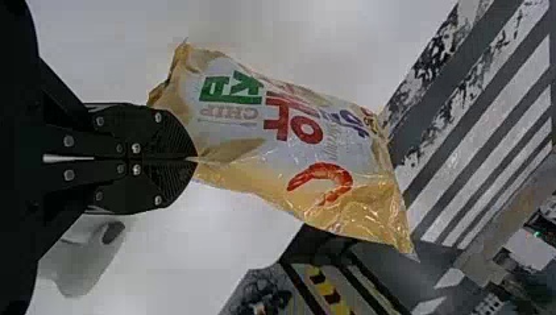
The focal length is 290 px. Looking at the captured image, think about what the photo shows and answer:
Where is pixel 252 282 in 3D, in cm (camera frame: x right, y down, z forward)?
(-18.2, 89.1, 203.4)

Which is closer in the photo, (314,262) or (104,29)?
(104,29)

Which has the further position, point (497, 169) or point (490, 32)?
point (497, 169)

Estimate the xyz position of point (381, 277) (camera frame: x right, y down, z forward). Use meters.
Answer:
(1.286, 1.492, 3.522)

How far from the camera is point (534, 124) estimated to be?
350.6 cm

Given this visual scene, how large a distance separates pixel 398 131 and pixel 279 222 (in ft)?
5.595

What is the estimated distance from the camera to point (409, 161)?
7.592 feet

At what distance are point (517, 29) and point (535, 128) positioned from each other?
2212 millimetres

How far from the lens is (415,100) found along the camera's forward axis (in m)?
1.918

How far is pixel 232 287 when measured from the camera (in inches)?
25.94

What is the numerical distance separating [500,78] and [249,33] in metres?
2.854

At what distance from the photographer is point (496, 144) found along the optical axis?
3.171m

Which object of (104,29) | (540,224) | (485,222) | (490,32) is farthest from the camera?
(540,224)

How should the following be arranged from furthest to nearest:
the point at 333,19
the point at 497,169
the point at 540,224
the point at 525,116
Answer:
the point at 540,224 > the point at 497,169 > the point at 525,116 > the point at 333,19

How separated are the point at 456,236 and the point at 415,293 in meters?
1.368

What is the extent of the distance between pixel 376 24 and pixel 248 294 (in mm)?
2074

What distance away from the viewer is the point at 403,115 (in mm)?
1931

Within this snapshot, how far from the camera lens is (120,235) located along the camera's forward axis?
35.2cm

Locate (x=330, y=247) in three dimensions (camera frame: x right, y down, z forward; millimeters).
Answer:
(418, 719, 2288)

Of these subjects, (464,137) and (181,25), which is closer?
(181,25)

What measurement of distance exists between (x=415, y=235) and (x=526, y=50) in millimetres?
2128

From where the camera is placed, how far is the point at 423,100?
1.969 m

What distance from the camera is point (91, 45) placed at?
0.916 ft
